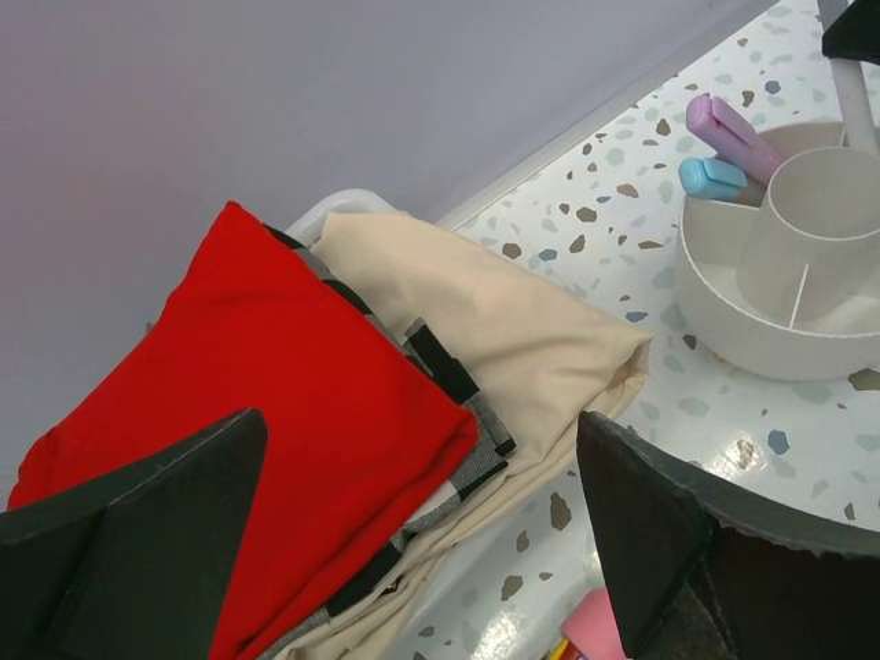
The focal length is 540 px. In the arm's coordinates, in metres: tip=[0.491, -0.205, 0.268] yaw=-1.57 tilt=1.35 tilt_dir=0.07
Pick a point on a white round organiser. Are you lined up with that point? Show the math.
White round organiser: pixel (725, 244)
Going straight down, the gripper lands at: (517, 508)
Gap right in the picture ≈ 0.140 m
Gap up in the picture ≈ 0.170 m
Picture right, in the arm's axes = (cos(yaw), sin(yaw)) = (cos(-1.57), sin(-1.57)) = (0.001, -1.000)
Picture up, in the arm's axes = (-sin(yaw), cos(yaw)) = (1.000, 0.001)
Move = gap right × picture right + gap up × picture up = 0.140 × (0.001, -1.000) + 0.170 × (1.000, 0.001) = (0.170, -0.140) m
Goal = tip + move = (0.491, -0.205) + (0.170, -0.140) = (0.661, -0.345) m
Length of the move = √(0.170² + (-0.140)²) = 0.220 m
Lined up (within 0.02 m)? 0.220 ≥ 0.02, so no
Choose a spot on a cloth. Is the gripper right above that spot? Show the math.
Cloth: pixel (252, 333)
Going straight down, the gripper lands at: (517, 508)
Gap right in the picture ≈ -0.134 m
Gap up in the picture ≈ 0.095 m
Picture right, in the arm's axes = (cos(yaw), sin(yaw)) = (cos(-1.57), sin(-1.57)) = (0.001, -1.000)
Picture up, in the arm's axes = (-sin(yaw), cos(yaw)) = (1.000, 0.001)
Move = gap right × picture right + gap up × picture up = -0.134 × (0.001, -1.000) + 0.095 × (1.000, 0.001) = (0.095, 0.134) m
Goal = tip + move = (0.491, -0.205) + (0.095, 0.134) = (0.586, -0.071) m
Length of the move = √(0.095² + 0.134²) = 0.164 m
Lined up (within 0.02 m)? 0.164 ≥ 0.02, so no
